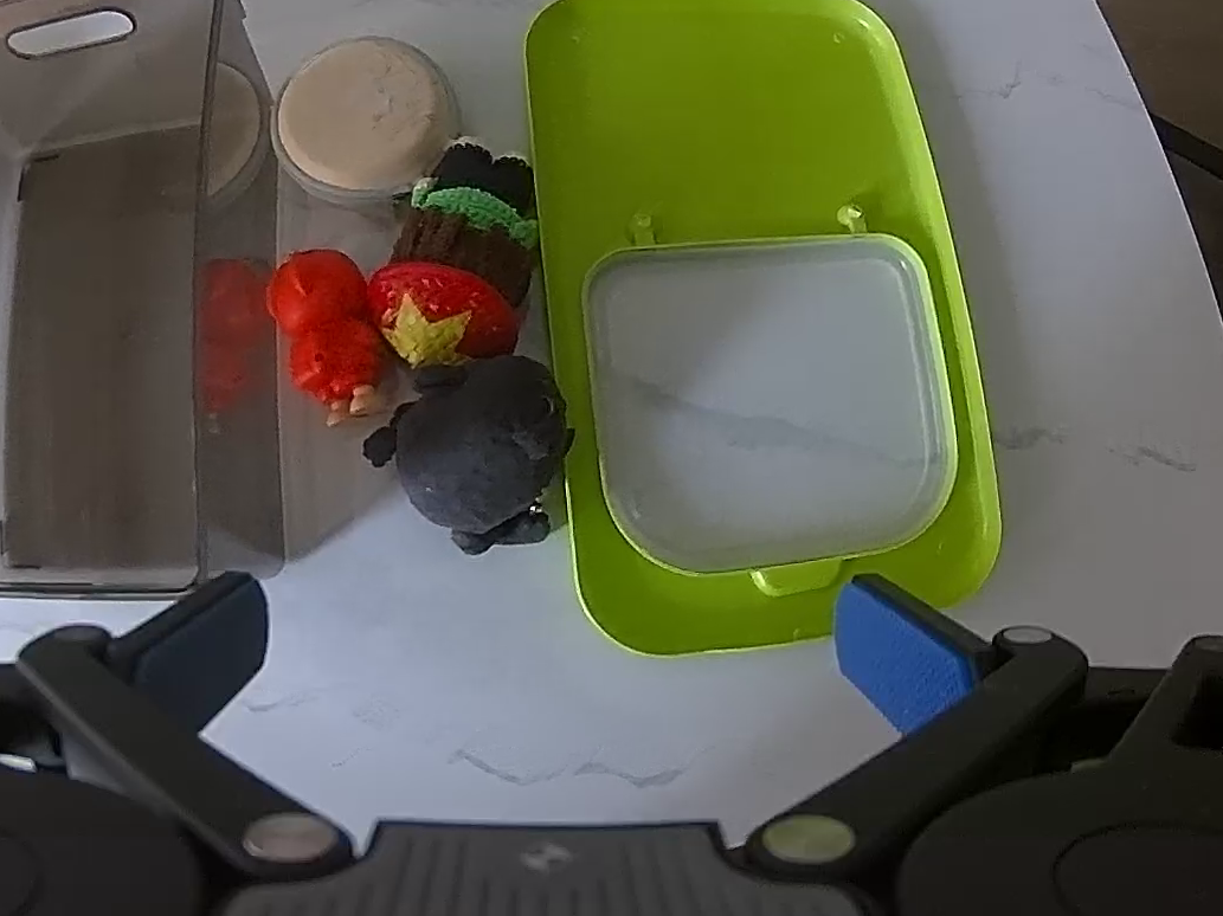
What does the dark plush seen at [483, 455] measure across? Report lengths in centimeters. 8.1 centimeters
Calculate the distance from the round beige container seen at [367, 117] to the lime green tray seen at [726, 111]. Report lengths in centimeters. 21.6 centimeters
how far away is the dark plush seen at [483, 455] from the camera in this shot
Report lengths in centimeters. 39.3 centimeters
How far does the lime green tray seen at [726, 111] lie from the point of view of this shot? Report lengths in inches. 20.1 inches
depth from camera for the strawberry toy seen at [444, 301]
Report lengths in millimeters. 412 millimeters
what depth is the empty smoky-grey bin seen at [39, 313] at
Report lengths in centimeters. 46.1 centimeters
